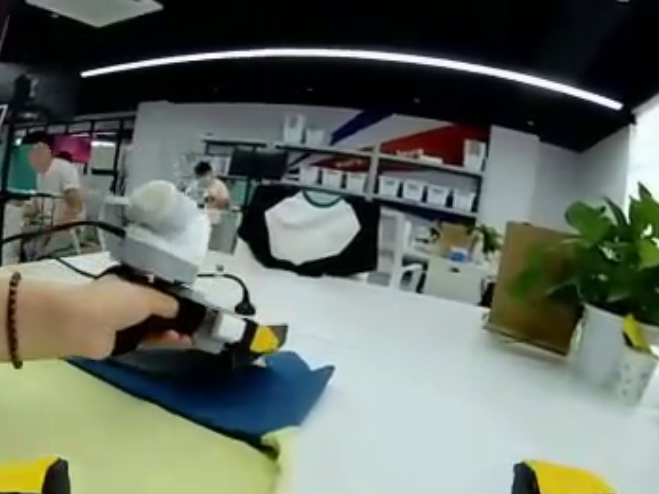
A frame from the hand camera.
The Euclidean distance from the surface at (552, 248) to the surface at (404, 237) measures 2.0 m.
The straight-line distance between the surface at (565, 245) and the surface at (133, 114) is 7.2 m.
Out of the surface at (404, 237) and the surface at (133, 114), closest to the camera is the surface at (404, 237).
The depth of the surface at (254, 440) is 0.3 m.
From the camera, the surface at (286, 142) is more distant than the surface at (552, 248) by 4.9 m.
